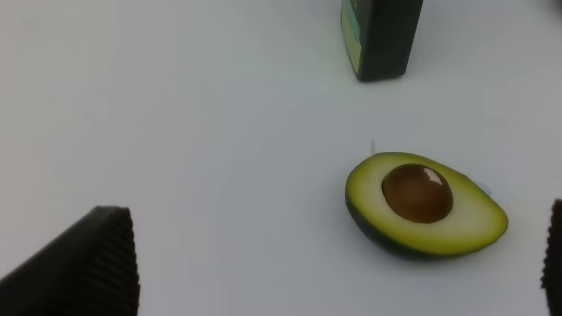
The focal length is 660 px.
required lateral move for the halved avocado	right
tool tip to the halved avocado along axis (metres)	0.196
